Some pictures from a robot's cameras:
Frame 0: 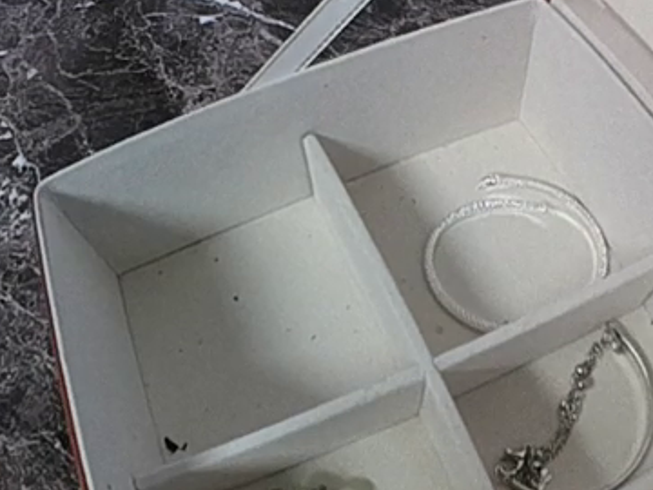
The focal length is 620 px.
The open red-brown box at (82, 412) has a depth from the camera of 13 cm.
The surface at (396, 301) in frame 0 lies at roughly 16 cm from the camera.
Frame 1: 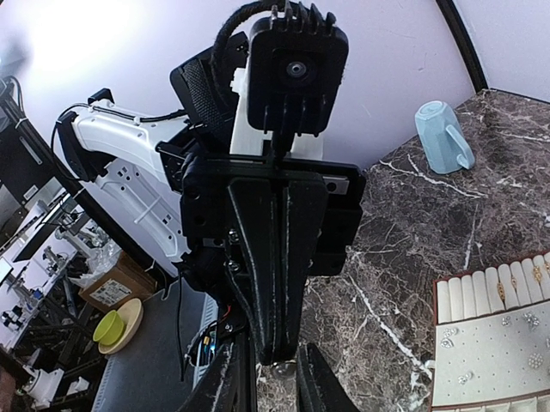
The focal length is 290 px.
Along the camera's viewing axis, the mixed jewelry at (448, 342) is 23 cm out.
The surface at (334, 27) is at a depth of 9 cm.
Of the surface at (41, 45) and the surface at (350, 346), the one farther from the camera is the surface at (41, 45).
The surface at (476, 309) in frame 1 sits 24 cm from the camera.
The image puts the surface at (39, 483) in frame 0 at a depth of 18 cm.
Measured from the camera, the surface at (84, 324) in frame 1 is 266 cm away.
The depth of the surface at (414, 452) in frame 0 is 17 cm.
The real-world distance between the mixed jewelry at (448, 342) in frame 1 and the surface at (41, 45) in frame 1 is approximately 91 cm.
